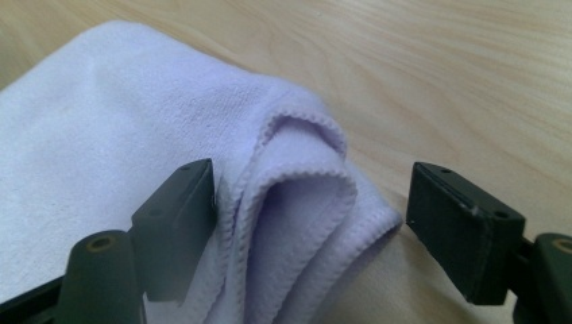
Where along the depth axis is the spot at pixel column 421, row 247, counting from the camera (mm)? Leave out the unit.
106
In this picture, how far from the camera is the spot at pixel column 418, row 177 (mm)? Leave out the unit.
86
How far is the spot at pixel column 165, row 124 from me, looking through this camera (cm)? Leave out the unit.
12.3
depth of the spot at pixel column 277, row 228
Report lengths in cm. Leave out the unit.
8.5
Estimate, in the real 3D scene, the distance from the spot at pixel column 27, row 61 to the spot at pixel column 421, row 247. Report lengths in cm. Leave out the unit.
28.2
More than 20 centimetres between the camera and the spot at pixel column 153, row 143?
No.
